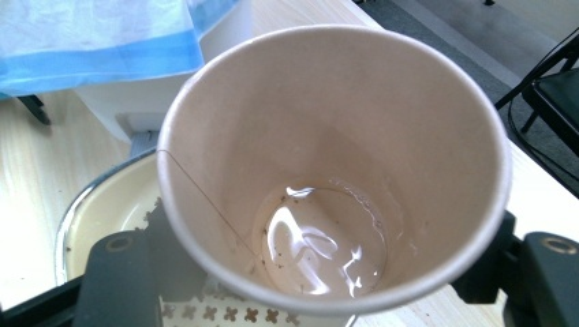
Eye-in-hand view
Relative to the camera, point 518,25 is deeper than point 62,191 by 131.5 cm.
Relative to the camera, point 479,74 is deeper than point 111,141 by 105.2 cm.
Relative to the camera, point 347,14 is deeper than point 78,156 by 15.5 cm.
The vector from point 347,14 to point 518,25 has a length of 170.6 cm.
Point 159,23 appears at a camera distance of 14.3 cm.
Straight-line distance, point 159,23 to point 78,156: 24.9 cm.
